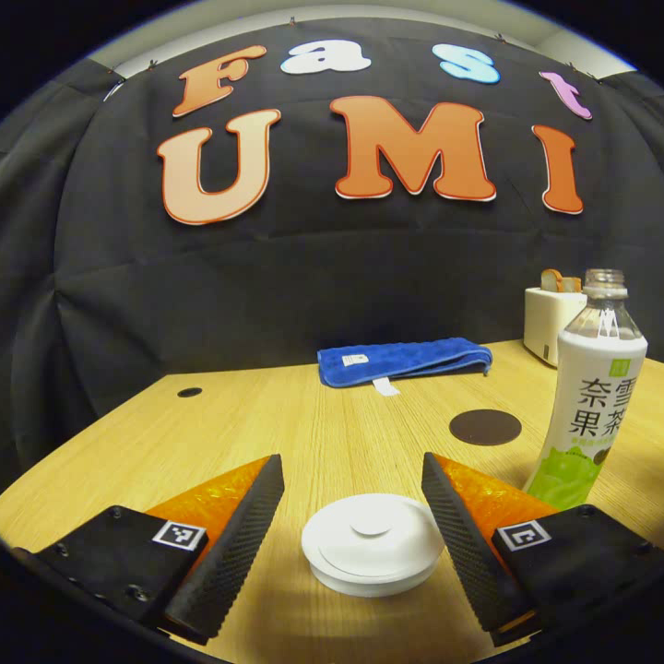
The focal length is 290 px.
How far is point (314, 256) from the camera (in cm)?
61.5
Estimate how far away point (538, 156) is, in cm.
48.7
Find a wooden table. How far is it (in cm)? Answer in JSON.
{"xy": [240, 433], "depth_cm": 39.9}
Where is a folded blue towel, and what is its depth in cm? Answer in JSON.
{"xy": [405, 359], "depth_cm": 60.1}
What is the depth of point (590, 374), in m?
0.12
